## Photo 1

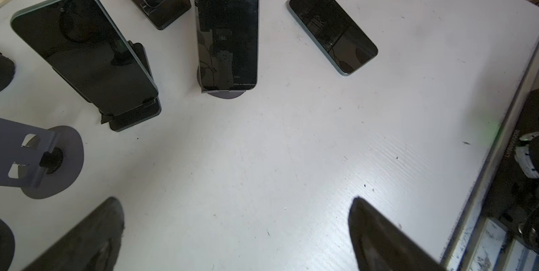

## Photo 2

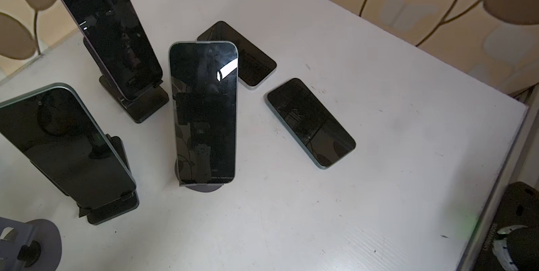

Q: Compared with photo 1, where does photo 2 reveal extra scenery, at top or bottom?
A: top
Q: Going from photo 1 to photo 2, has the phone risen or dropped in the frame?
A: dropped
